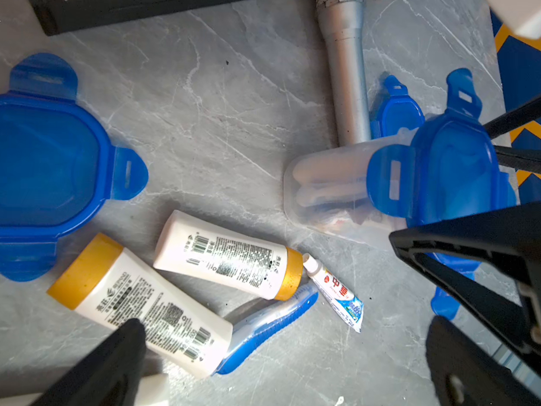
Q1. Are the gripper fingertips closer than 10 cm to the toothpaste tube @ (x=347, y=305)? Reply YES or NO.
A1. NO

Q2. From the jaws, how far left or right is the lid @ (x=22, y=168), in cm?
A2. 15.8 cm to the left

Q3. How far forward, along the gripper's axis, is the lid @ (x=22, y=168) from the tips of the jaws, in cm?
A3. ~9.2 cm

